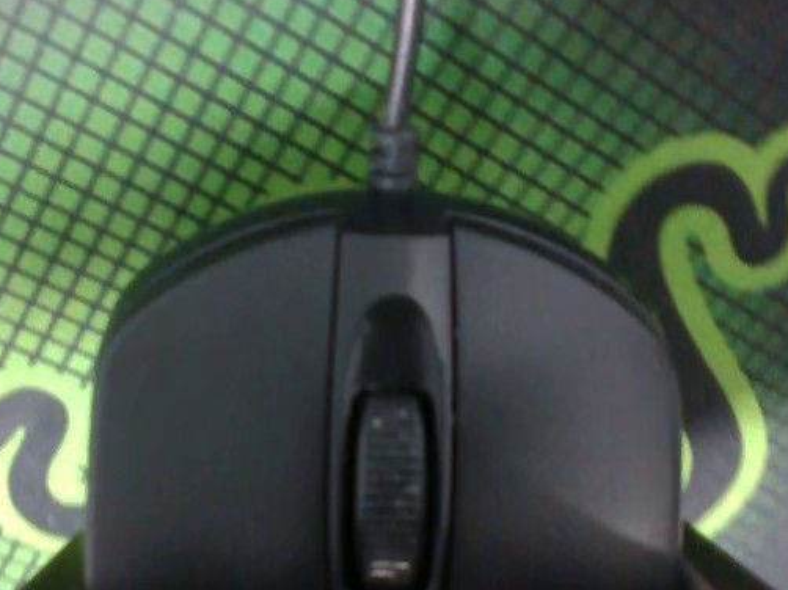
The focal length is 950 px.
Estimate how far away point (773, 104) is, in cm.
11.7
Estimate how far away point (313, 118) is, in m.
0.11
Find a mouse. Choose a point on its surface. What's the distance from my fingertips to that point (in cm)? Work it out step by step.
Where the fingertips would meet: at (362, 578), depth ≈ 12.4 cm
Mouse: at (386, 440), depth ≈ 8.3 cm
Forward = object depth − fingertip depth = 8.3 − 12.4 = -4.1 cm
Right of the fingertips ≈ 0.1 cm
Down from the fingertips ≈ -2.2 cm
Distance = √(forward² + right² + down²) = √((-4.1)² + 0.1² + (-2.2)²) = 4.7 cm
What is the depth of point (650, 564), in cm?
8.7
